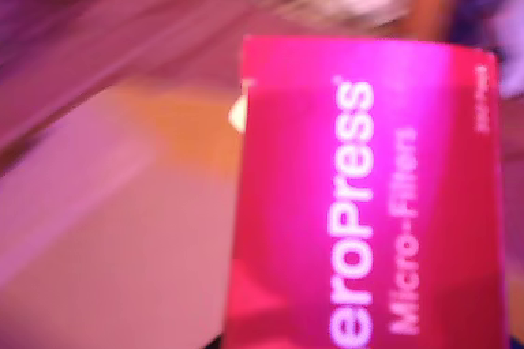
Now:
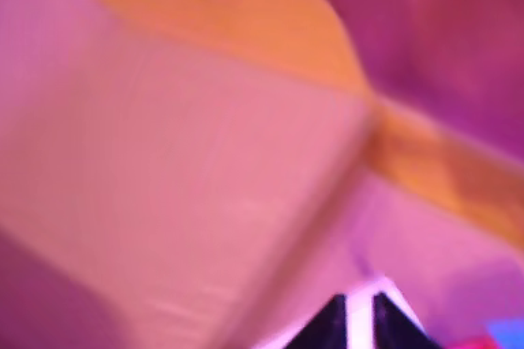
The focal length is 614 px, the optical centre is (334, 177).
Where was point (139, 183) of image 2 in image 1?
[157, 307]
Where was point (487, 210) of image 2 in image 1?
hidden
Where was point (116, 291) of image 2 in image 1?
out of view
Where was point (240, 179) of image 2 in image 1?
hidden
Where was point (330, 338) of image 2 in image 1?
on the gripper
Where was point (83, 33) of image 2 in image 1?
[105, 175]
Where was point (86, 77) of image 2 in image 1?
[106, 213]
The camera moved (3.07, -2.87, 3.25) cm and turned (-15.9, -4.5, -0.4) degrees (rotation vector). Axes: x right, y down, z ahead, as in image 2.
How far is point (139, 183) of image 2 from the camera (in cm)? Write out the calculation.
Same point in image 1: (157, 307)
Lens distortion: small
Without the rotation = (157, 307) rotated by (15.9, 4.5, 0.4) degrees = (211, 133)
Parallax in x = 211 - 139 = 72 px
Pixels from centre = 211 - 334 = -123 px
Depth = (focal length × move right - pixels from centre × move ahead) / parallax = (614 × 3.07 - (-123) × 3.25) / 72 = (1884.98 - (-399.75)) / 72 = 2284.73 / 72 = 31.7 cm
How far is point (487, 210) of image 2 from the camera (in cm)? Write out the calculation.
Same point in image 1: hidden, so can't triangulate
Depth ≈ 31.5 cm
